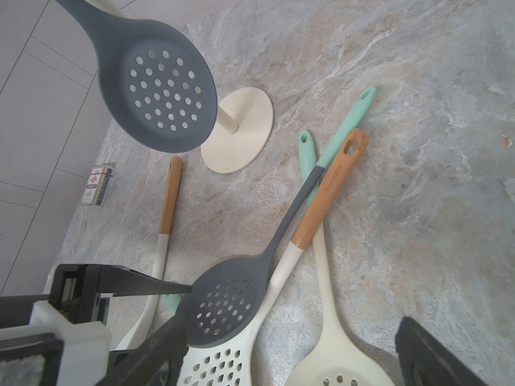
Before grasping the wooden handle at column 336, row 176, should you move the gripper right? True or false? True
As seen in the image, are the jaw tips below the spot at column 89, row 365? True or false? False
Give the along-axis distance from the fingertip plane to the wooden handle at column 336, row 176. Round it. Approximately 0.15 metres
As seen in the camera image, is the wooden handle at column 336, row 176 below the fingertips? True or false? False
